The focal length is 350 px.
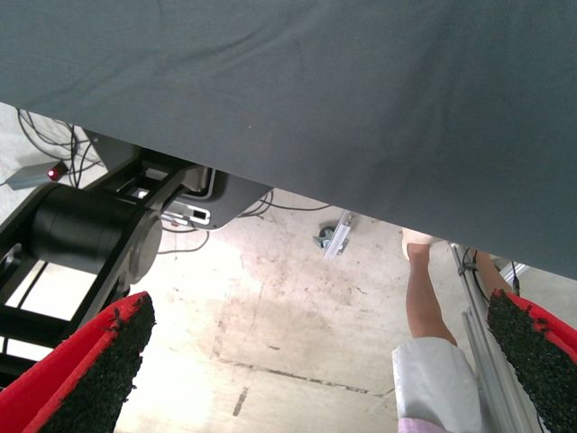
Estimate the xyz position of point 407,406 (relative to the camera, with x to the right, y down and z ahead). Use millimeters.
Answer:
(284, 447, 840)

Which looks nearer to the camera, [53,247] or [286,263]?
[53,247]

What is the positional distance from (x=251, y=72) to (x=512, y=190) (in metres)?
0.178

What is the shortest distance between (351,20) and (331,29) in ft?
0.034

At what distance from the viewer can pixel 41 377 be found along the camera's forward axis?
0.210 feet

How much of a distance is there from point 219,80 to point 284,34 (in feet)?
0.148

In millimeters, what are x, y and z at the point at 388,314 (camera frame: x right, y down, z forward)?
(485, 454, 1725)

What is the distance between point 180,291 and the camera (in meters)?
1.783

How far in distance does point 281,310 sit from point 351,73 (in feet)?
5.584

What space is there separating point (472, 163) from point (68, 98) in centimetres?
25.3

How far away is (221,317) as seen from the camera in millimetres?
1898

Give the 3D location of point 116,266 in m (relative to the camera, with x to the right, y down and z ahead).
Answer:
(-0.234, 0.059, 0.466)

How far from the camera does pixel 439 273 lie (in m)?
1.469

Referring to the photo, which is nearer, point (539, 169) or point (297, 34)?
point (297, 34)

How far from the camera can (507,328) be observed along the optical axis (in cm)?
8.9

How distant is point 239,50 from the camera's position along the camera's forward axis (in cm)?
18.5

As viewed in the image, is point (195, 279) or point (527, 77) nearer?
point (527, 77)

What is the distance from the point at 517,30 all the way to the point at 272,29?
0.389 feet

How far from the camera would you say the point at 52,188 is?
50.9cm

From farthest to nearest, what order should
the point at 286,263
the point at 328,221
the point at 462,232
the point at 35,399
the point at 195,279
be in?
the point at 195,279 → the point at 286,263 → the point at 328,221 → the point at 462,232 → the point at 35,399

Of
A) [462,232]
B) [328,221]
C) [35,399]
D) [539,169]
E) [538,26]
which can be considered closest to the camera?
[35,399]

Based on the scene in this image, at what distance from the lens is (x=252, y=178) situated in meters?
0.236

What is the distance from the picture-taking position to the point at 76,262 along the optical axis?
502 millimetres
